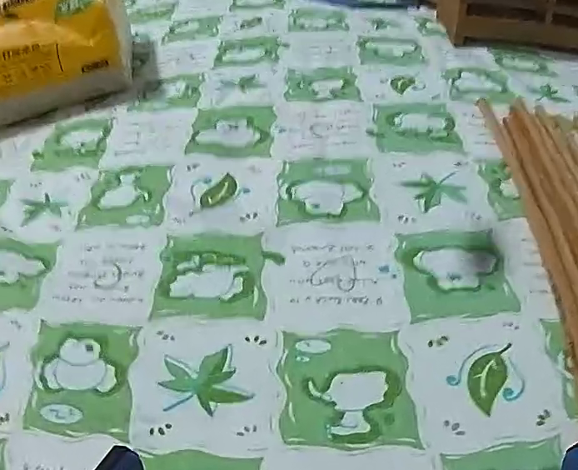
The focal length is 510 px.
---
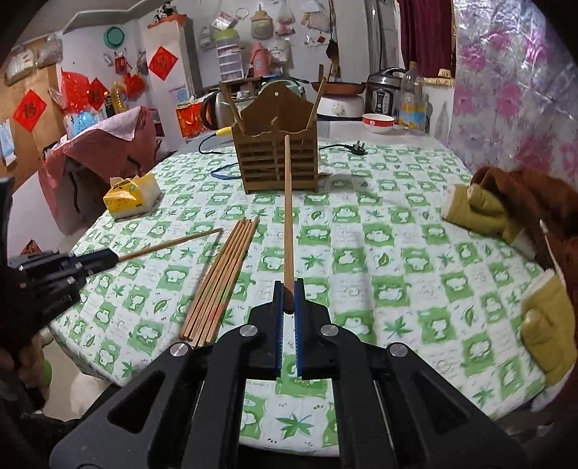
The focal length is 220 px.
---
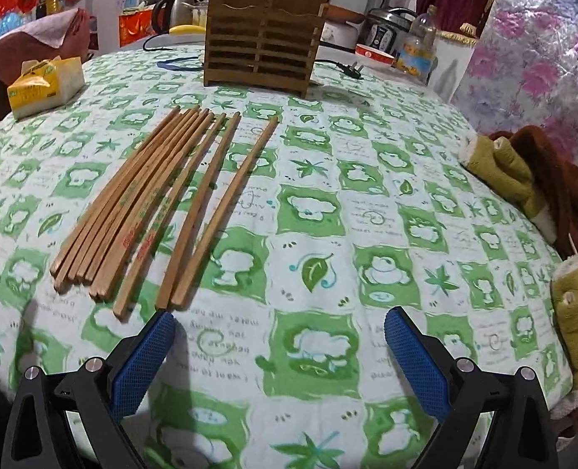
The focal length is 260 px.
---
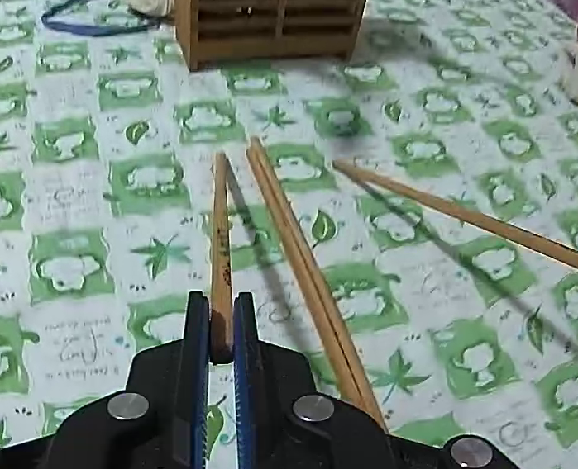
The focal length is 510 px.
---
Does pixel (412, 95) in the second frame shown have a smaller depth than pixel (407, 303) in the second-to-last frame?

no

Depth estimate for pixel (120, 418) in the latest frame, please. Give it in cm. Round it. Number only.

8

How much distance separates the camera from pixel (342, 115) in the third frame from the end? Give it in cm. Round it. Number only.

83

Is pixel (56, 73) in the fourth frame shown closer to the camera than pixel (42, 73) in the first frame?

no

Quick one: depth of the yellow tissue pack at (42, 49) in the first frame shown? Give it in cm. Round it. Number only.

27

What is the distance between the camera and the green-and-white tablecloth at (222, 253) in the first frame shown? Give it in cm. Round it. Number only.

20

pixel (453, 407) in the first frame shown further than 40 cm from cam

no

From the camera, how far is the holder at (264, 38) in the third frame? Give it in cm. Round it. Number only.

25

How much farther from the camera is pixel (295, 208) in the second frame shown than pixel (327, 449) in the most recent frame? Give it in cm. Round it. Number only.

29

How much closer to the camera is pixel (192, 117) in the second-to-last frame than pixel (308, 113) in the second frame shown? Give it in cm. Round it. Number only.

14

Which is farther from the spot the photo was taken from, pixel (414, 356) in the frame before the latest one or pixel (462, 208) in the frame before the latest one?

pixel (462, 208) in the frame before the latest one

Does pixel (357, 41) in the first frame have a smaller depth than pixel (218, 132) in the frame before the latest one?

no

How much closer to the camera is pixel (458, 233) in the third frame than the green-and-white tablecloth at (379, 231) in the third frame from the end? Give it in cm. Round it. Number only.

11

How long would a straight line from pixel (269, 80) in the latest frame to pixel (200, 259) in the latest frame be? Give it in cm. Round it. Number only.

17

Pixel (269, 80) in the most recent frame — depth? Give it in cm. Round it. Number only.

37

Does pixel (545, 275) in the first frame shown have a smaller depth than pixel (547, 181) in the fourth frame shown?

yes

